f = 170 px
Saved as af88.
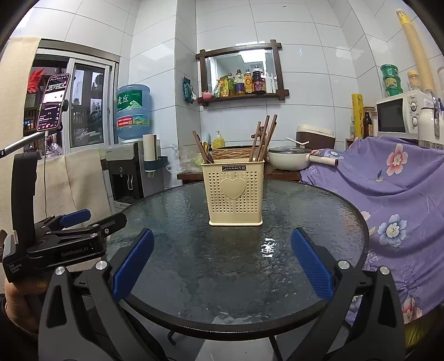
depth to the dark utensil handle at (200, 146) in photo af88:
41.5 centimeters.
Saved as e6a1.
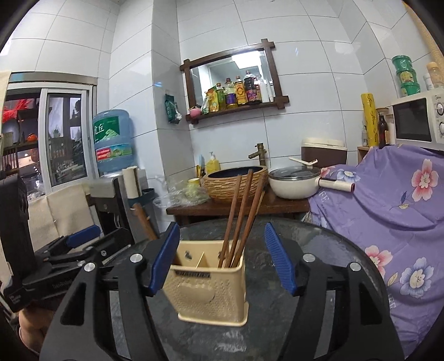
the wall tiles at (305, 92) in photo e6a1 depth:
98.7 centimeters.
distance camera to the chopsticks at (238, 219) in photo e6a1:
23.3 centimeters.
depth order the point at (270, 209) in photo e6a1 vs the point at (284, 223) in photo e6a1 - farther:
The point at (270, 209) in photo e6a1.
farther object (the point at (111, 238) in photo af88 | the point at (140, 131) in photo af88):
The point at (140, 131) in photo af88.
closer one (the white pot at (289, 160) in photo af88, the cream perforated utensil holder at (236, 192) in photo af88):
The cream perforated utensil holder.
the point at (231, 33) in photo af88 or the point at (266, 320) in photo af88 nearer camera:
The point at (266, 320) in photo af88.
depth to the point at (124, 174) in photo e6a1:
82.7 centimeters.
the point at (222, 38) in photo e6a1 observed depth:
105.9 centimeters.
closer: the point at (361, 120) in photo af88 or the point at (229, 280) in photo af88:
The point at (229, 280) in photo af88.
